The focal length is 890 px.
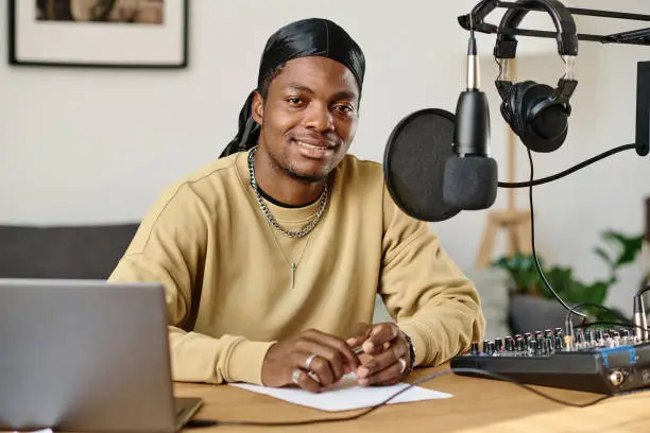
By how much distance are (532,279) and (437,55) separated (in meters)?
0.89

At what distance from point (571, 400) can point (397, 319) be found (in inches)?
24.4

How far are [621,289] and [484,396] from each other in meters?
2.75

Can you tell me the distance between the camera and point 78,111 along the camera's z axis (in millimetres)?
2873

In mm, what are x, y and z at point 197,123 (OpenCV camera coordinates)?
(-428, -311, 2990)

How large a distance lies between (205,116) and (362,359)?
5.77ft

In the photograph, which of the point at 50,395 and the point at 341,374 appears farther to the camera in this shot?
the point at 341,374

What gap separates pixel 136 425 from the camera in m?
1.06

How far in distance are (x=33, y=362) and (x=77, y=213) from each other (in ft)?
6.41

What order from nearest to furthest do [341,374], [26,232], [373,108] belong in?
[341,374]
[26,232]
[373,108]

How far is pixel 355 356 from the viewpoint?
53.0 inches

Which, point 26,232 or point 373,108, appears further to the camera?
point 373,108

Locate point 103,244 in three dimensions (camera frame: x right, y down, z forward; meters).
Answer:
(-0.64, 0.08, 2.59)

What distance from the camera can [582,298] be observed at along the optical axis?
3201 mm

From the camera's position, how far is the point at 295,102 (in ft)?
6.00

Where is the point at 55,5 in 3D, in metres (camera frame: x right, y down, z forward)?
(-0.86, -0.67, 2.86)

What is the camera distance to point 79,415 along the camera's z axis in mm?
1061

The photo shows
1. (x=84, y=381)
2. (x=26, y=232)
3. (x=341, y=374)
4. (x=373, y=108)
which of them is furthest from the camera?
(x=373, y=108)

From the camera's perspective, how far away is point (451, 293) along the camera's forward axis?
1.77 meters

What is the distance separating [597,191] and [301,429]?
2905 mm

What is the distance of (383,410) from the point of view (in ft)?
4.00

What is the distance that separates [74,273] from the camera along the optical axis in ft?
8.38
